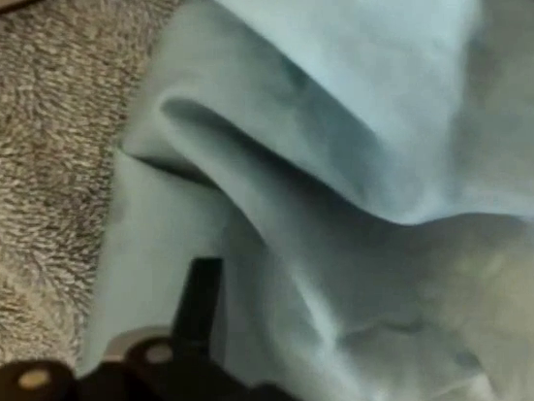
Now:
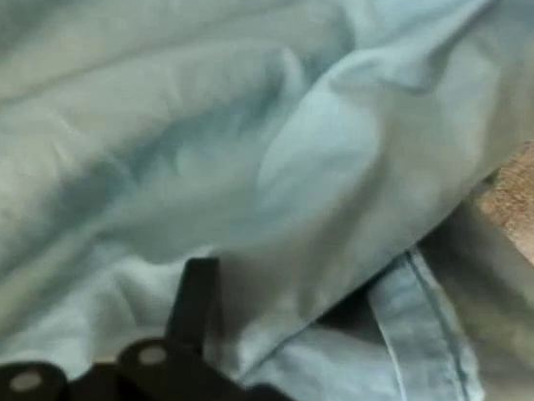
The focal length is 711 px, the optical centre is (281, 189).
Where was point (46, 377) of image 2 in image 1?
on the gripper
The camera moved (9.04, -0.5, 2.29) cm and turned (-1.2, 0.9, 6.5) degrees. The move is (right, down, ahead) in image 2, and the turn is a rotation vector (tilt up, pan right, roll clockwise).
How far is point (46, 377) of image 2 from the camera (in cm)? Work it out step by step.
Same point in image 1: it moves with the camera, so can't triangulate
Depth ≈ 10.8 cm
